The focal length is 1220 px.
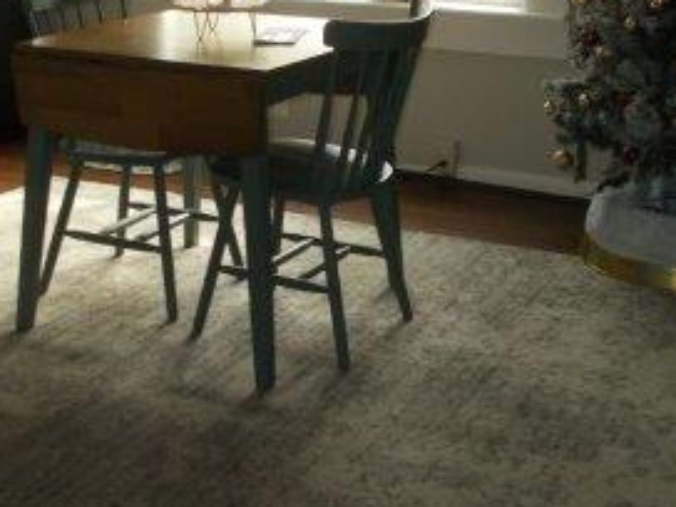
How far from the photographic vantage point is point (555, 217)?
4.26 meters

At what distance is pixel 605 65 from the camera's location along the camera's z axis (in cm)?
349

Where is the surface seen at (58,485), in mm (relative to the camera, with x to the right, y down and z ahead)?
(-558, 460, 2486)

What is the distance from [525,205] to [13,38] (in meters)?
2.27

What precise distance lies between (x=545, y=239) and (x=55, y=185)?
5.98 ft

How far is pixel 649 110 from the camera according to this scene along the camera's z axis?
3.38 metres

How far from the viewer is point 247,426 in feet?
8.97

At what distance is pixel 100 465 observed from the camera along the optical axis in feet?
8.40

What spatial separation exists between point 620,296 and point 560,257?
0.36 meters

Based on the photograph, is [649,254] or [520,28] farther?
[520,28]

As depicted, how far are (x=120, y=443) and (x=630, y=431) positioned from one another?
111 centimetres

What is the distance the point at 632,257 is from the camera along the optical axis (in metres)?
3.63

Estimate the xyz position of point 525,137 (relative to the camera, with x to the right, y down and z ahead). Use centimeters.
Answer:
(69, -43, 451)

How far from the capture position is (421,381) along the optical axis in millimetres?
2977

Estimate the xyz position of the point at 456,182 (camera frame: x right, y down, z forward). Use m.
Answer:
(0.45, -0.27, 4.64)

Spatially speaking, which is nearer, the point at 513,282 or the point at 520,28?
the point at 513,282

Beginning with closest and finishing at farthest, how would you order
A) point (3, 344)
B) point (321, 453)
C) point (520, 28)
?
point (321, 453) < point (3, 344) < point (520, 28)

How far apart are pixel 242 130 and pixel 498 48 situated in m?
1.89

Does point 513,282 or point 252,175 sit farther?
point 513,282

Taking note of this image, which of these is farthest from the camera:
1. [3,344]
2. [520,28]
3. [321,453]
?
[520,28]

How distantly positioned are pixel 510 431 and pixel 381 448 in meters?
0.30

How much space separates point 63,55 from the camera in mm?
2908

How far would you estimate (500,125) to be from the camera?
4.53 meters
